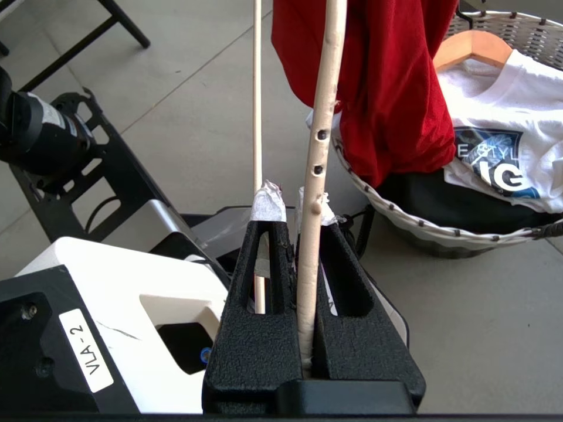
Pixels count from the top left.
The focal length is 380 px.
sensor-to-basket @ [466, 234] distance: 0.490 m.
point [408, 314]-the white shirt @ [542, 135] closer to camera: The white shirt @ [542, 135].
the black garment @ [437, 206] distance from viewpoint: 0.535 m.
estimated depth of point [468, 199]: 0.526 m.
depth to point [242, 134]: 0.986 m.
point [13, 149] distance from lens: 0.403 m.
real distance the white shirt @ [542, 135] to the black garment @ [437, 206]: 0.154 m.
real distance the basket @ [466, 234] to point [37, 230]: 1.109 m.
